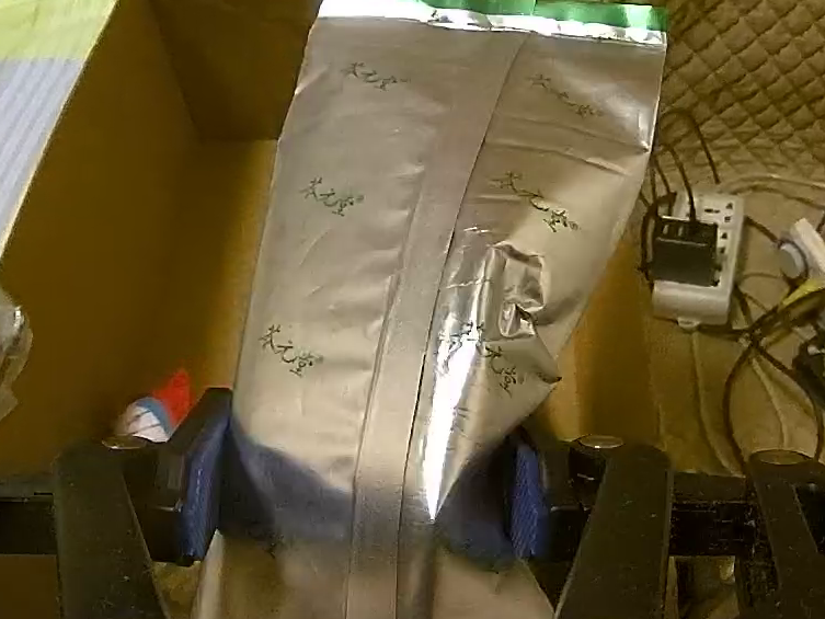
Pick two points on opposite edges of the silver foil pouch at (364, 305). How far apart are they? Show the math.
Physical size ≈ 5.0 cm
Edge pixels: (254, 285), (564, 343)
Size in pixels = √((564 − 254)² + (343 − 285)²) = 315 px
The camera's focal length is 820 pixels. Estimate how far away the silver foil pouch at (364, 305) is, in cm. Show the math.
Depth = focal length × physical size / size in pixels = 820 × 5.0 / 315 = 13.0 cm
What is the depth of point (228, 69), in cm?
43.8
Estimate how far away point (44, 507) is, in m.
0.083
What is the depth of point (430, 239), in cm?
12.3
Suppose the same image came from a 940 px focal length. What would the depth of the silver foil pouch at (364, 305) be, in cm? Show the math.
Depth = focal length × physical size / size in pixels = 940 × 5.0 / 315 = 14.9 cm
